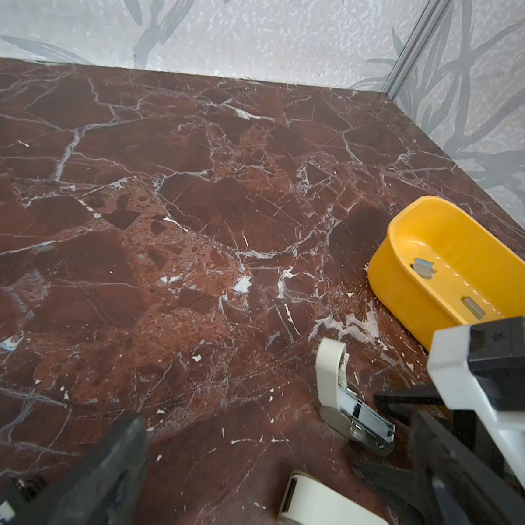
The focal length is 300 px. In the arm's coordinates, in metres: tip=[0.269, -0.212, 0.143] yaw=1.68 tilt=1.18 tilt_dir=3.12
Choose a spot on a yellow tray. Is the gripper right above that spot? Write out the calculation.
Yellow tray: at (404, 292)
Where the gripper would land: (212, 480)
Error right in the image ≈ 0.161 m
Error up in the image ≈ 0.139 m
Image right, in the arm's axes = (cos(yaw), sin(yaw)) = (cos(1.68), sin(1.68)) = (-0.109, 0.994)
Image up, in the arm's axes = (-sin(yaw), cos(yaw)) = (-0.994, -0.109)
Move = error right × image right + error up × image up = 0.161 × (-0.109, 0.994) + 0.139 × (-0.994, -0.109) = (-0.156, 0.145) m
Target = tip + move = (0.269, -0.212) + (-0.156, 0.145) = (0.113, -0.067) m
Length of the move = √((-0.156)² + 0.145²) = 0.213 m
Lined up (within 0.02 m)? 0.213 ≥ 0.02, so no
